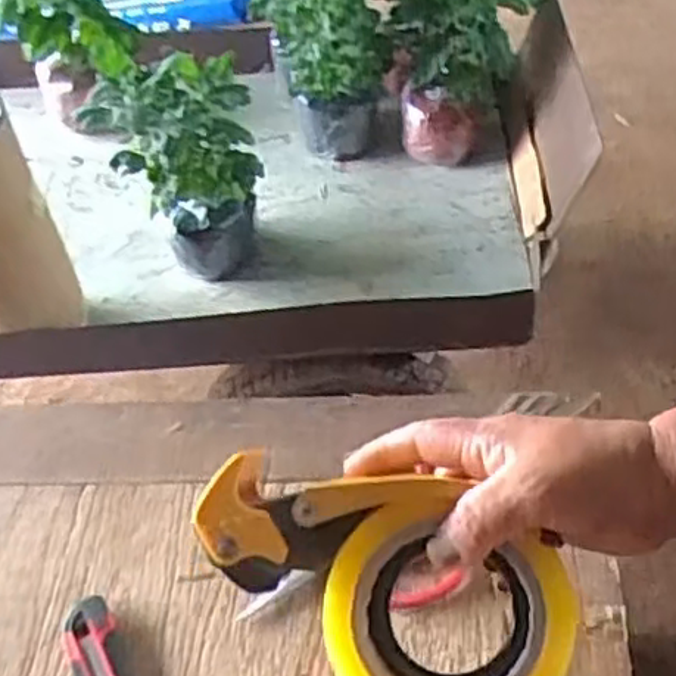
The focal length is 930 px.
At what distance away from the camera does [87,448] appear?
831 mm

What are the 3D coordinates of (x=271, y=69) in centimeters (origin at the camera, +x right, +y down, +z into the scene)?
(-9.5, -38.7, 133.9)

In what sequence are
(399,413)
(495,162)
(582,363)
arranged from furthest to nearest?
1. (582,363)
2. (495,162)
3. (399,413)

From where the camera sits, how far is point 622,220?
1708mm

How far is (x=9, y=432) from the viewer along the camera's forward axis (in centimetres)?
84.9

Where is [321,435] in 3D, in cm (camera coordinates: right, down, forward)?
(-1.3, 8.3, 80.1)

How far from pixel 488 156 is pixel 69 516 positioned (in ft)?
2.493

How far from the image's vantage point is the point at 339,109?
1.231m

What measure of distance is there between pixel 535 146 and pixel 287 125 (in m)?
0.386

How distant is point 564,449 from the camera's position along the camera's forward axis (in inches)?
15.47

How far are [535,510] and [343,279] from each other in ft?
2.517

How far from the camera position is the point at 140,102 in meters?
0.986

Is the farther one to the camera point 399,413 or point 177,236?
point 177,236

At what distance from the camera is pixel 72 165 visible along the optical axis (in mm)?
1292

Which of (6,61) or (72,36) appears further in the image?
(6,61)

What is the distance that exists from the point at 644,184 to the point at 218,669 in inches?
54.45

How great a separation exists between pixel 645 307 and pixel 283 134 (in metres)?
0.735

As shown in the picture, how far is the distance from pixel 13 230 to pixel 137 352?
0.671 ft

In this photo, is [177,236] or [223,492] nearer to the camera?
[223,492]

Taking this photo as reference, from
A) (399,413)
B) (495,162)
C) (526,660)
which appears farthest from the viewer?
(495,162)

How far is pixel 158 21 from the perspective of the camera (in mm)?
2022

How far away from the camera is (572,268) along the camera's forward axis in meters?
1.636

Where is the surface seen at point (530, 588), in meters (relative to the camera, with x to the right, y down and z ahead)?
(0.086, 0.112, 0.411)
